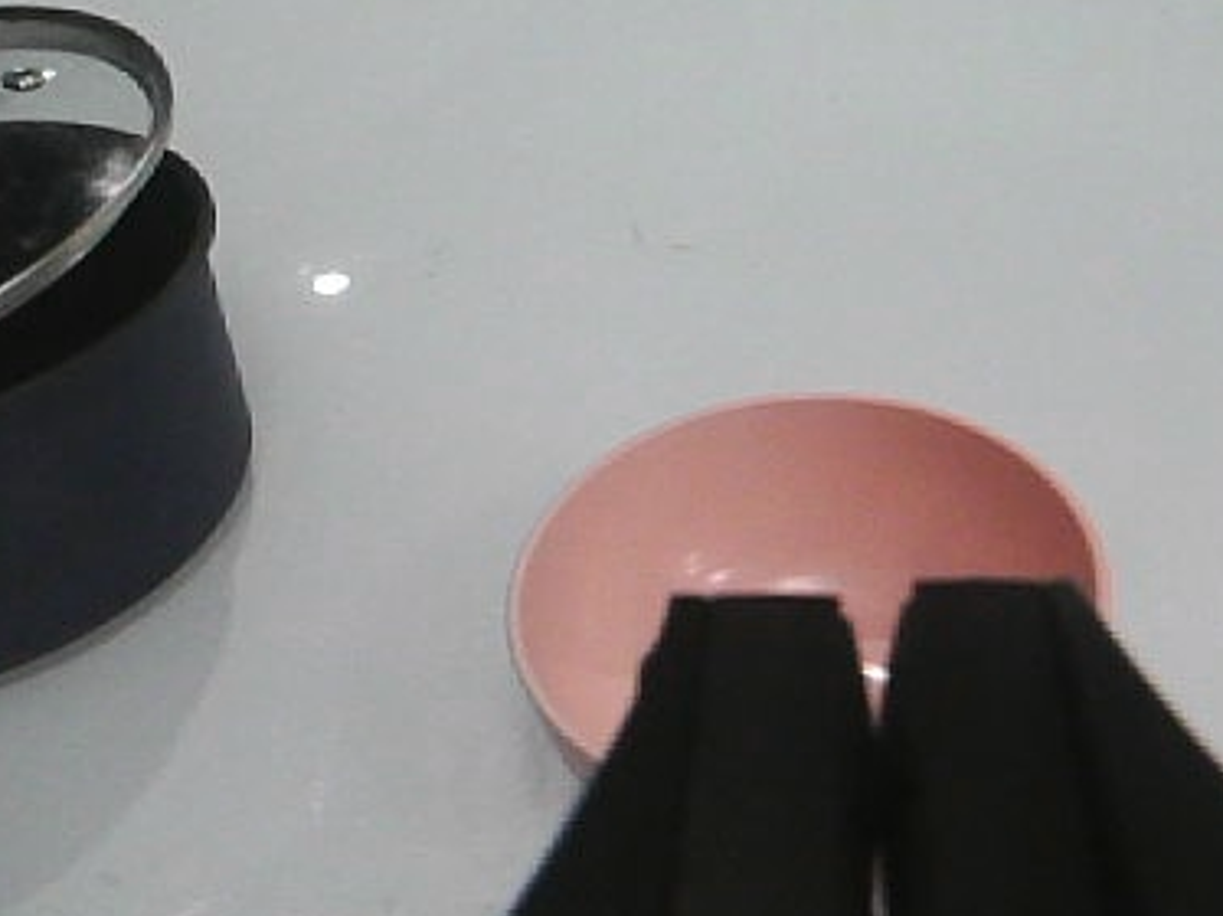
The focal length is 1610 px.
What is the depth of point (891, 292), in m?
0.570
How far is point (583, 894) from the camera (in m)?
0.078
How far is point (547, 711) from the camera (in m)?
0.326
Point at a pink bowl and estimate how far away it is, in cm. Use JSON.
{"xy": [822, 495], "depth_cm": 42.1}
